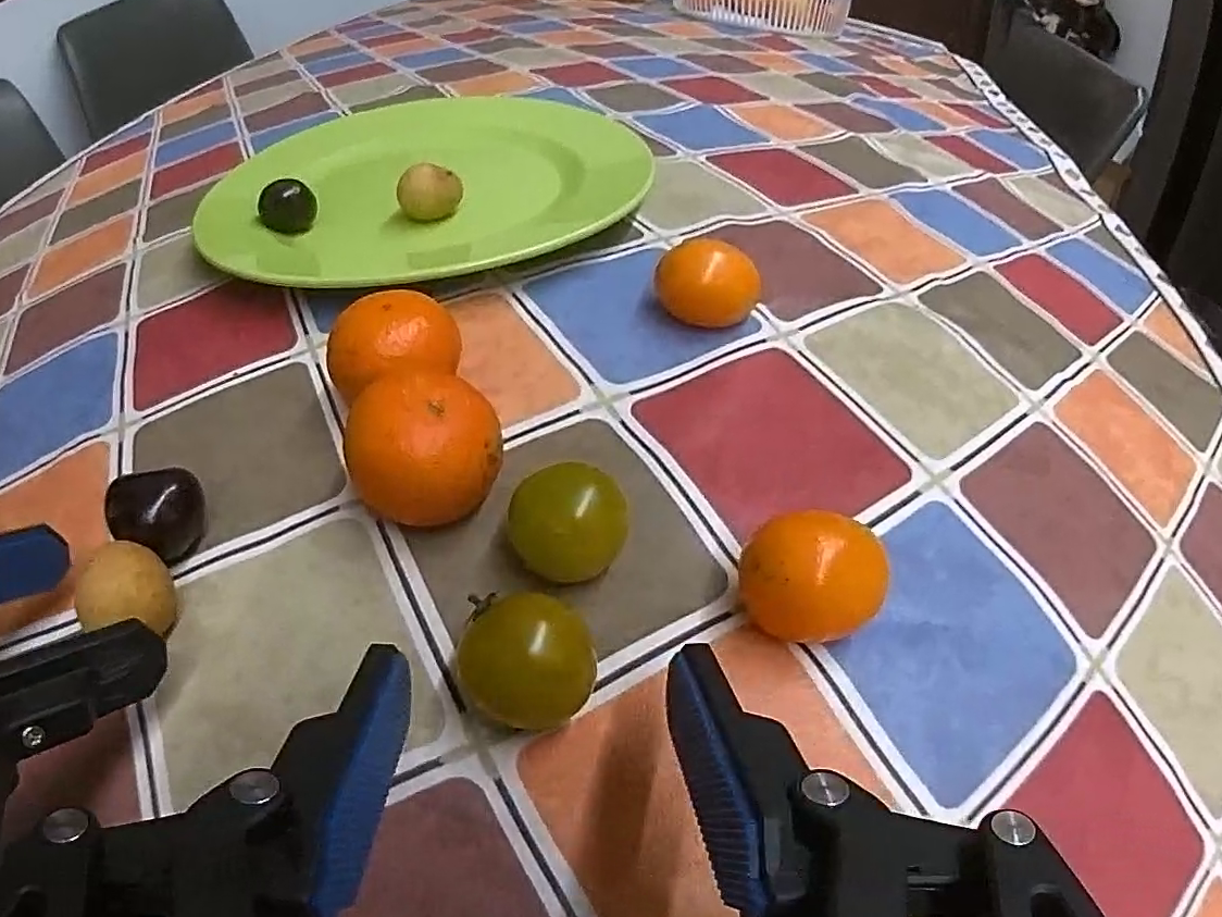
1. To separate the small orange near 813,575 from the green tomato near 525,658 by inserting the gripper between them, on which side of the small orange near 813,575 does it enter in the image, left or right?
left
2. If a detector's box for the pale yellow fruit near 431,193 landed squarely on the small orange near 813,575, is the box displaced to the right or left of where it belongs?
right
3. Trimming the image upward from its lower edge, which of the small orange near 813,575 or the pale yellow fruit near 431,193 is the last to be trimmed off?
the pale yellow fruit
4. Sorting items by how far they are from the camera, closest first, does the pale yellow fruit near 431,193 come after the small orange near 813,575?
yes
